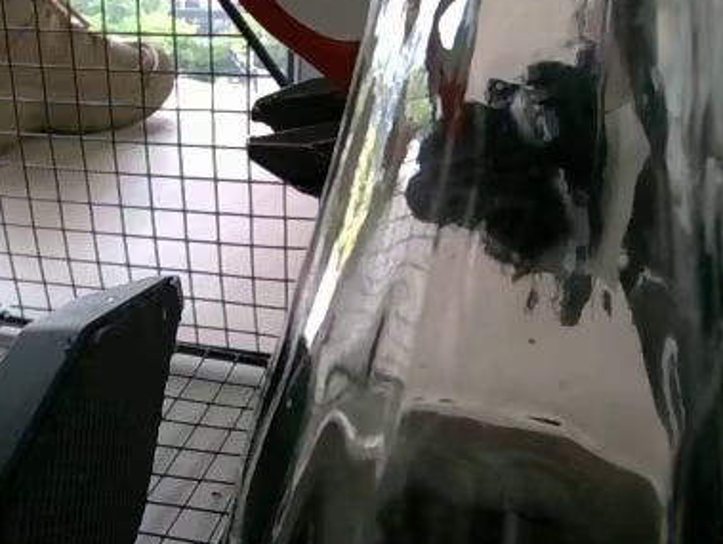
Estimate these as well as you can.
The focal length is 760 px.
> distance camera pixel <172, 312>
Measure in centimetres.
About 10 centimetres.
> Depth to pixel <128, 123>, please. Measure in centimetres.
61 centimetres, roughly.
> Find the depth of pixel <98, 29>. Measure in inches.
Approximately 23 inches.
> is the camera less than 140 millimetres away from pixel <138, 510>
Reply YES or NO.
YES.
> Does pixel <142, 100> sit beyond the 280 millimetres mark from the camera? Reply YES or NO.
YES.
